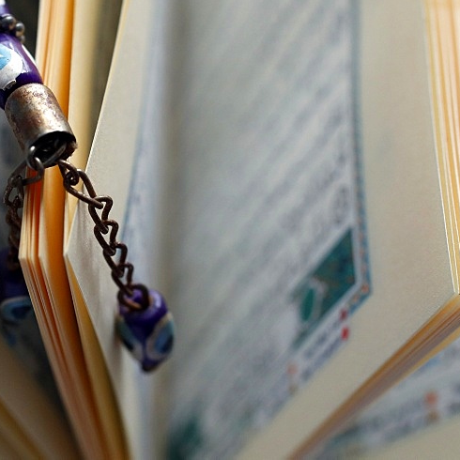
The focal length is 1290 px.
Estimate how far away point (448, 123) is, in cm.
15.8
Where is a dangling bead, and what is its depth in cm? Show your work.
Pixel: (146, 328)
Opposite edges: (139, 288), (153, 368)
Apparent size = √((153 - 139)² + (368 - 288)²) = 81 px
Physical size ≈ 1.1 cm
Distance = focal length · physical size / apparent size = 1290 · 1.1 / 81 = 17.5 cm
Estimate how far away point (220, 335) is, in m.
0.205
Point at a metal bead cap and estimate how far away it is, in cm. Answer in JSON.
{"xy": [39, 124], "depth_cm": 14.6}
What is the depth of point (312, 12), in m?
0.205
